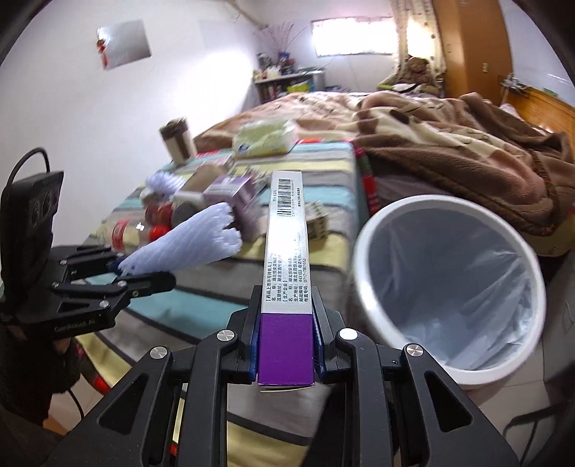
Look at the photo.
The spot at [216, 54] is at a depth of 1458 mm.
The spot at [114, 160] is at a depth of 1009 mm.
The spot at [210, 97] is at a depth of 1589 mm.
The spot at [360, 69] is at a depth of 1868 mm.
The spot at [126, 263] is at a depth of 156 mm.
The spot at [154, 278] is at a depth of 152 mm.
